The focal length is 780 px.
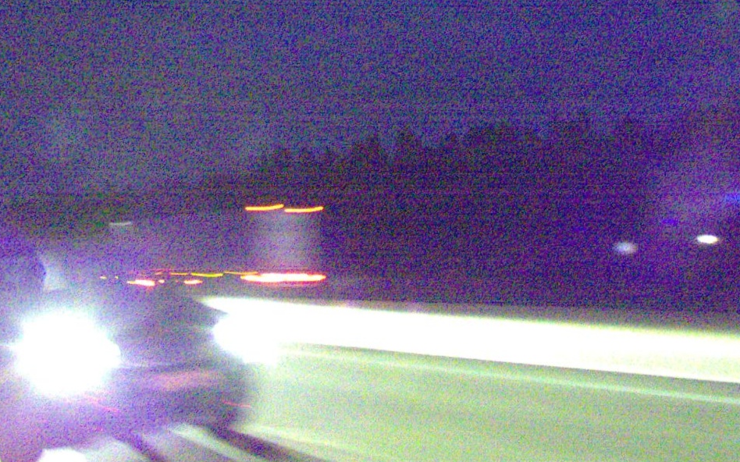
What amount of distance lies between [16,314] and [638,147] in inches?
1600

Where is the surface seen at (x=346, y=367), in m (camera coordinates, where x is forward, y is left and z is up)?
(11.37, 0.32, -1.93)

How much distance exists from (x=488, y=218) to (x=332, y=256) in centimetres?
1187

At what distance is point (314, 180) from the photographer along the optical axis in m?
64.0

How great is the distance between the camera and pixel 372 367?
36.8 feet

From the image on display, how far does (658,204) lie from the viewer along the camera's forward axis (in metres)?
37.8

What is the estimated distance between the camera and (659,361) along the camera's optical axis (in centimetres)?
960

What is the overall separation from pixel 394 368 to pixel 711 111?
3693cm

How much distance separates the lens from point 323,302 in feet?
48.8

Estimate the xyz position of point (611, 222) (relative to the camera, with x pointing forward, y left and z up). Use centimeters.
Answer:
(4007, -1281, 42)

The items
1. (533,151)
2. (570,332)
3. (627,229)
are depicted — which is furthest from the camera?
(533,151)

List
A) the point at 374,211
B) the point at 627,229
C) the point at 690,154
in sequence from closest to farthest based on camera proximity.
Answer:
the point at 627,229, the point at 690,154, the point at 374,211

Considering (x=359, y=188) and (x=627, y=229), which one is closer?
(x=627, y=229)

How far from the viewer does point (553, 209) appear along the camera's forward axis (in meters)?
41.0

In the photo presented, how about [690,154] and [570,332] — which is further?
[690,154]

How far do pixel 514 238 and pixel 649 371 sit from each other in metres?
34.0

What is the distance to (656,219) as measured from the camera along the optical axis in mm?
36885

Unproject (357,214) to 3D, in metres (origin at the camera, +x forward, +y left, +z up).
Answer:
(52.73, 0.69, 1.08)

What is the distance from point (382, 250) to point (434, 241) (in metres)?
4.66

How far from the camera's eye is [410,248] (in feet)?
162

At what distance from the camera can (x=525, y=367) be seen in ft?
35.2

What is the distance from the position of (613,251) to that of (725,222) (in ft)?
18.6

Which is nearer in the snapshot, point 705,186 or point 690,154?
point 705,186
